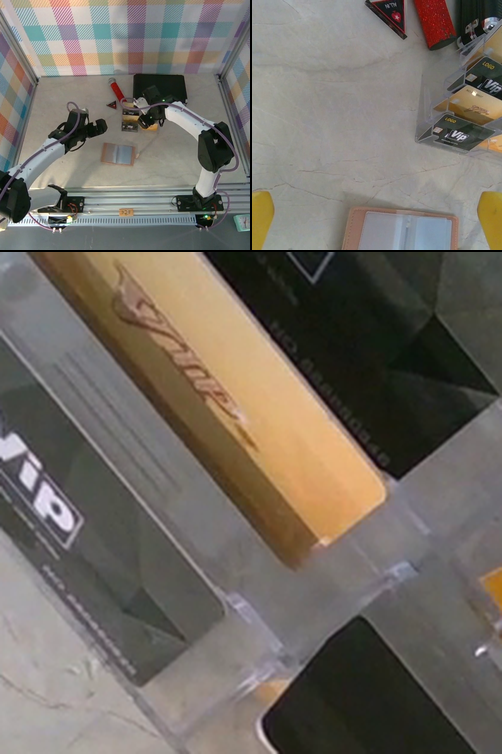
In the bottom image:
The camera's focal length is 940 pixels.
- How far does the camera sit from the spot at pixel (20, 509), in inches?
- about 7.0 in
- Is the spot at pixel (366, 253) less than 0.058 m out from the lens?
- no
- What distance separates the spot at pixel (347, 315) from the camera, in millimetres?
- about 124 mm
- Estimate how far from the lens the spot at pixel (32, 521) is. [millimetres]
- about 176 mm
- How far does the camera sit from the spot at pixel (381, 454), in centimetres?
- about 13.1 cm
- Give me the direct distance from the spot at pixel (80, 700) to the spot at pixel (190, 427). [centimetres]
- about 6.5 cm
